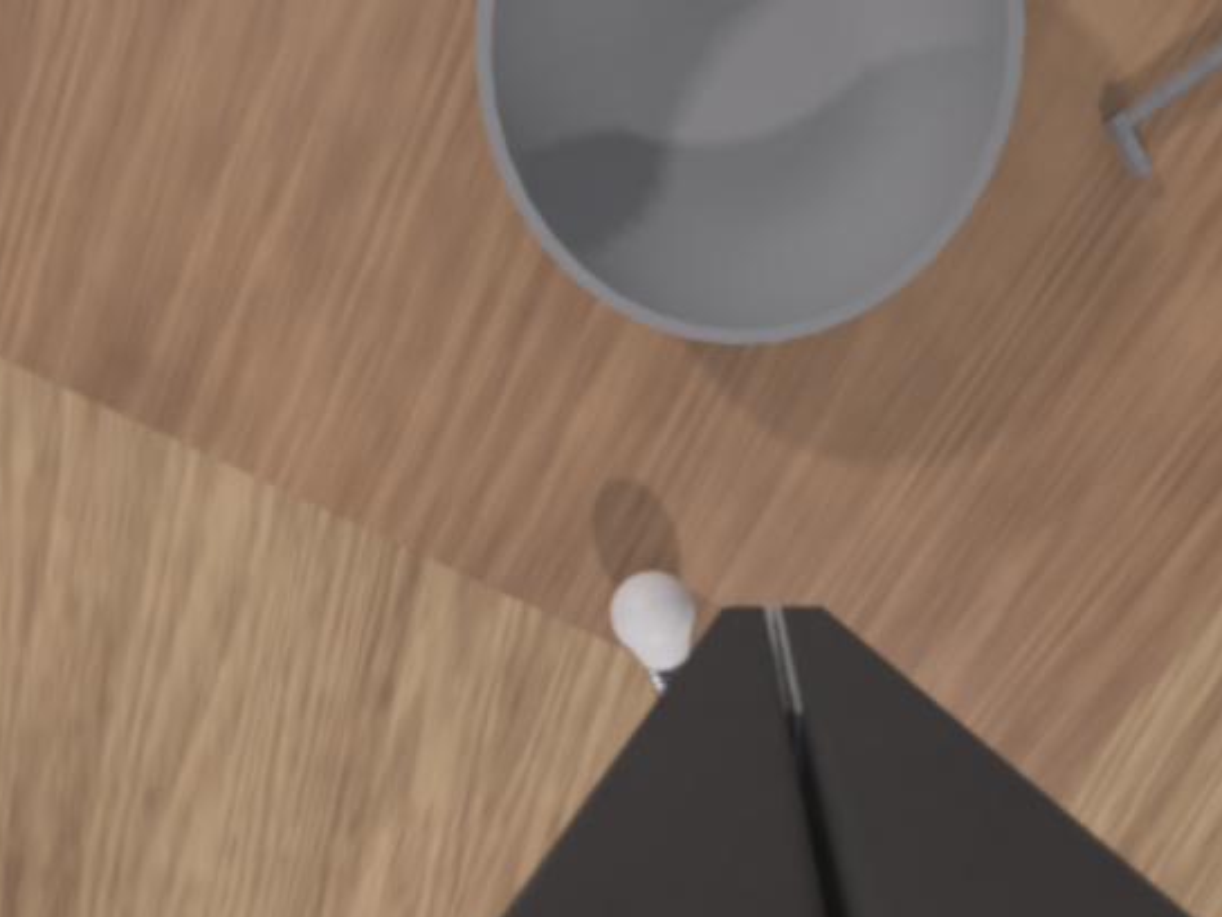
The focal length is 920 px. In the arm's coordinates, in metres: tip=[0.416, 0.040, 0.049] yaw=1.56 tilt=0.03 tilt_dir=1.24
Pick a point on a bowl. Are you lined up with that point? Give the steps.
Bowl: pixel (746, 147)
Where the gripper would land: (727, 456)
Offset right in the picture ≈ 0.004 m
Offset up in the picture ≈ 0.073 m
Picture right, in the arm's axes = (cos(yaw), sin(yaw)) = (cos(1.56), sin(1.56)) = (0.011, 1.000)
Picture up, in the arm's axes = (-sin(yaw), cos(yaw)) = (-1.000, 0.011)
Move = offset right · picture right + offset up · picture up = 0.004 · (0.011, 1.000) + 0.073 · (-1.000, 0.011) = (-0.073, 0.005) m
Target = tip + move = (0.416, 0.040) + (-0.073, 0.005) = (0.343, 0.045) m
Distance to move = √((-0.073)² + 0.005²) = 0.073 m
Lined up (within 0.02 m)? 0.073 ≥ 0.02, so no
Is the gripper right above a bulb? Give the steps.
Bulb: pixel (654, 623)
Where the gripper would land: (727, 456)
Offset right in the picture ≈ -0.020 m
Offset up in the picture ≈ -0.036 m
Picture right, in the arm's axes = (cos(yaw), sin(yaw)) = (cos(1.56), sin(1.56)) = (0.011, 1.000)
Picture up, in the arm's axes = (-sin(yaw), cos(yaw)) = (-1.000, 0.011)
Move = offset right · picture right + offset up · picture up = -0.020 · (0.011, 1.000) + (-0.036) · (-1.000, 0.011) = (0.036, -0.020) m
Target = tip + move = (0.416, 0.040) + (0.036, -0.020) = (0.452, 0.020) m
Distance to move = √(0.036² + (-0.020)²) = 0.041 m
Lined up (within 0.02 m)? 0.041 ≥ 0.02, so no
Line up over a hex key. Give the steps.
Hex key: pixel (1175, 86)
Where the gripper would land: (727, 456)
Offset right in the picture ≈ 0.097 m
Offset up in the picture ≈ 0.082 m
Picture right, in the arm's axes = (cos(yaw), sin(yaw)) = (cos(1.56), sin(1.56)) = (0.011, 1.000)
Picture up, in the arm's axes = (-sin(yaw), cos(yaw)) = (-1.000, 0.011)
Move = offset right · picture right + offset up · picture up = 0.097 · (0.011, 1.000) + 0.082 · (-1.000, 0.011) = (-0.081, 0.098) m
Target = tip + move = (0.416, 0.040) + (-0.081, 0.098) = (0.335, 0.138) m
Distance to move = √((-0.081)² + 0.098²) = 0.127 m
Lined up already (within 0.02 m)? 0.127 ≥ 0.02, so no
